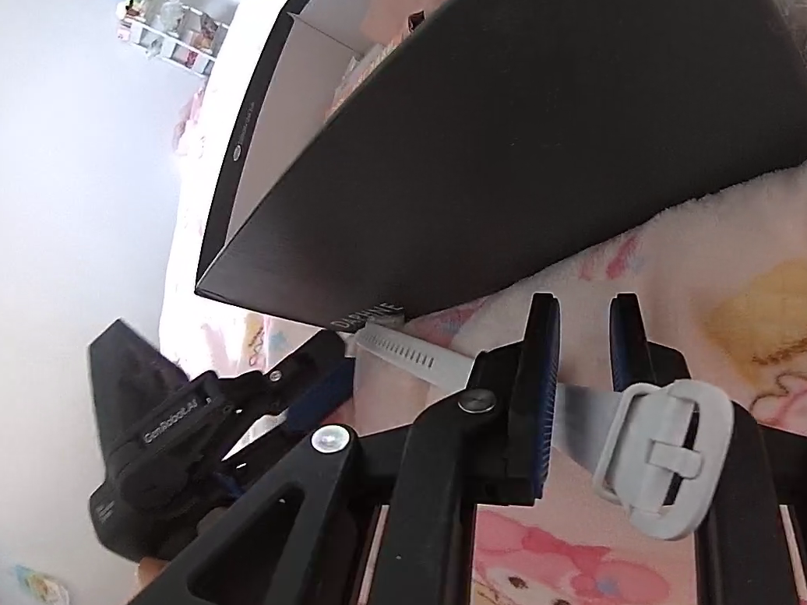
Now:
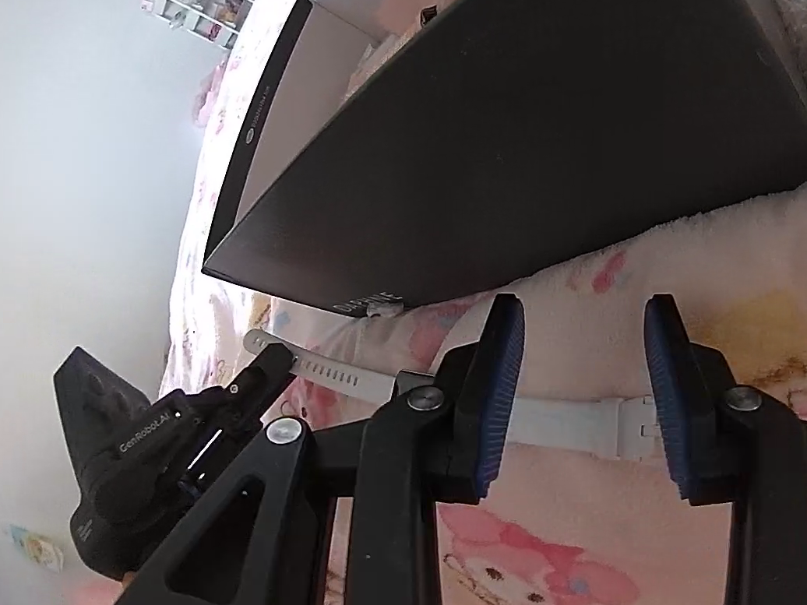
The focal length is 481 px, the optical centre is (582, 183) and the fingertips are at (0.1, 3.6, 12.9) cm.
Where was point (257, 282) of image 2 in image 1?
[252, 300]
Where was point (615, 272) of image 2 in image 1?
[629, 257]
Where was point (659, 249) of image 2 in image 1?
[671, 230]
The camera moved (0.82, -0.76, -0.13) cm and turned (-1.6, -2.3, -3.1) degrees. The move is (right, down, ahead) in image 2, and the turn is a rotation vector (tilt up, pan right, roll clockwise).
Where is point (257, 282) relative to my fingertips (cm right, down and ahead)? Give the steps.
Match in image 1: (252, 300)
Lens distortion: too large to triangulate
Depth by eye ≈ 20.4 cm
Right of the camera ≈ -16.8 cm
Down from the camera ≈ 5.1 cm
From the fingertips = (right, down, depth) - fingertips = (-16.8, 5.1, 20.4) - (0.1, 3.6, 12.9) = (-16.9, 1.5, 7.5) cm
Between the fingers? no
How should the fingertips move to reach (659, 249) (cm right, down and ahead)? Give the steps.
Match in image 1: (671, 230)
Lens distortion: small
Corrected for the turn = (671, 230) rotated by (1.6, 2.3, 3.1) degrees = (689, 222)
Shift in x = 689 - 659 = 30 px
Pixels from centre = 689 - 582 = 107 px
Depth = (focal length × move right - pixels from centre × move ahead) / shift = (481 × 0.82 - 107 × (-0.13)) / 30 = (394.42 - (-13.91)) / 30 = 408.33 / 30 = 13.6 cm
Right of the camera = (x - centre x) × depth / focal length = (659 - 582) × 13.6 / 481 = 2.2 cm
Down from the camera = (y - centre y) × depth / focal length = (249 - 183) × 13.6 / 481 = 1.9 cm
From the fingertips = (right, down, depth) - fingertips = (2.2, 1.9, 13.6) - (0.1, 3.6, 12.9) = (2.1, -1.7, 0.7) cm
Between the fingers? maybe
